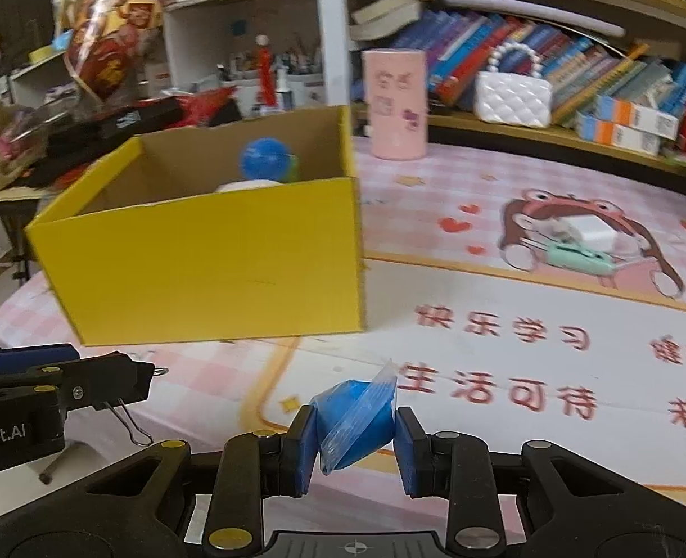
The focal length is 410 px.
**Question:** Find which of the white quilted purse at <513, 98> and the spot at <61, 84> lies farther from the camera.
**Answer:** spot at <61, 84>

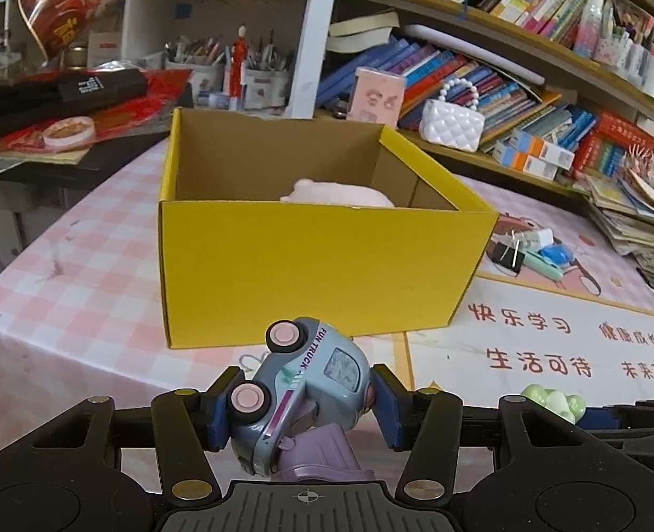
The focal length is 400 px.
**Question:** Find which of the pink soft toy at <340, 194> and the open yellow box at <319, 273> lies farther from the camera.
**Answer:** pink soft toy

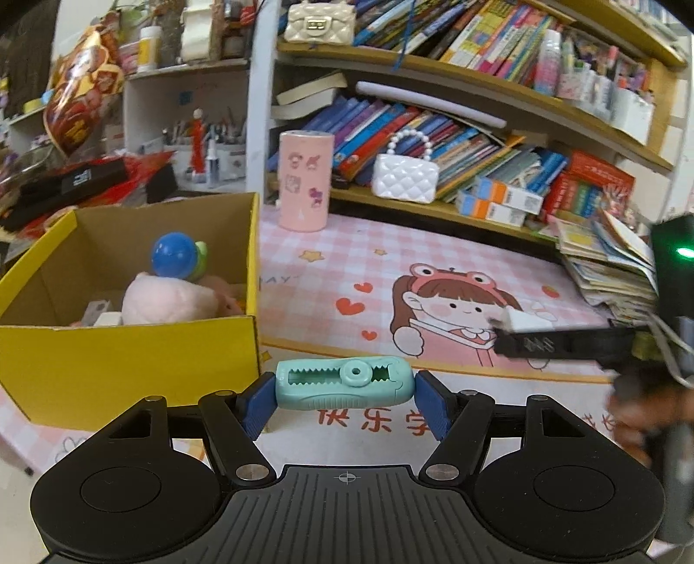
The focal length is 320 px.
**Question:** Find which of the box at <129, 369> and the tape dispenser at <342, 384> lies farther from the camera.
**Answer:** box

